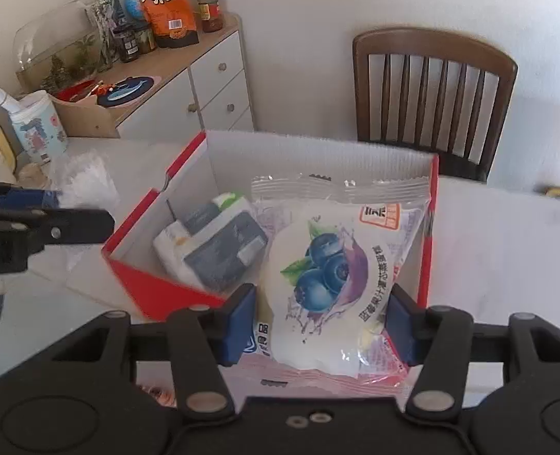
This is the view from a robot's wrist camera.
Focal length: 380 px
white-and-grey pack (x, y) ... x=217, y=240
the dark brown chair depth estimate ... 39 in
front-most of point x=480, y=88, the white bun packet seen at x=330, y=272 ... the white bun packet seen at x=330, y=272
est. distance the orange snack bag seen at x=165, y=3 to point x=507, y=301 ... 41 in
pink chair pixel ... not in this picture
